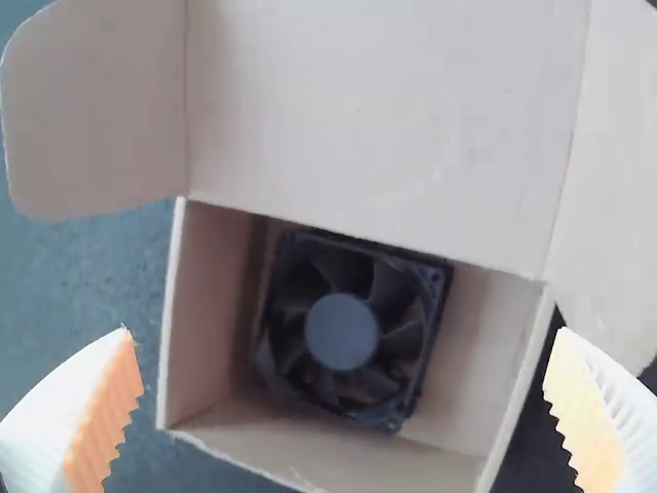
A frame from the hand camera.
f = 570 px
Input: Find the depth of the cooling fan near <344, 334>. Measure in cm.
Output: About 29.9 centimeters from the camera.
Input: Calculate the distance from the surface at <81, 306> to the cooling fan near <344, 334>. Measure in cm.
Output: That's roughly 23.7 centimeters.
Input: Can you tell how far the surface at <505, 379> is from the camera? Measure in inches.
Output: It's roughly 11.8 inches from the lens.
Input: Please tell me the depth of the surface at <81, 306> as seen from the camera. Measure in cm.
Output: I'd say 41.1 centimeters.
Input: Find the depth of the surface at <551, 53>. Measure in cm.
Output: Roughly 17.1 centimeters from the viewpoint.
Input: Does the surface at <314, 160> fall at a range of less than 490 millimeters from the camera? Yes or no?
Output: yes
